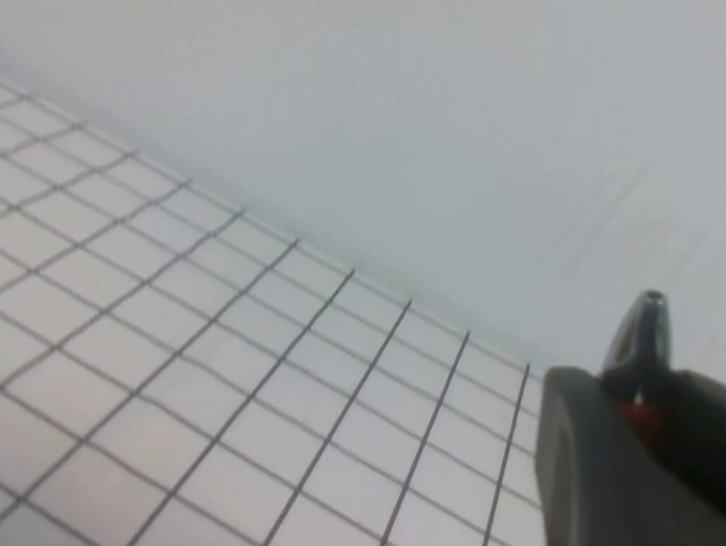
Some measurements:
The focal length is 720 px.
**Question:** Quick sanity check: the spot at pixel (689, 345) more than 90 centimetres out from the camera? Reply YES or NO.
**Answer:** NO

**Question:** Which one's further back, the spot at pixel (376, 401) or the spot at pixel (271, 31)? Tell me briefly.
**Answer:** That would be the spot at pixel (271, 31).

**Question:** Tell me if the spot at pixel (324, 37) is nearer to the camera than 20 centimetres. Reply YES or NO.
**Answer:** NO

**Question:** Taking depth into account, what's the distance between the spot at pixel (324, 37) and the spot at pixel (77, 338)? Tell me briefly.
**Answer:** Roughly 25.2 centimetres in a straight line.

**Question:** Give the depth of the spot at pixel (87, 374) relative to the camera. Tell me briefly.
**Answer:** 36.8 centimetres from the camera.

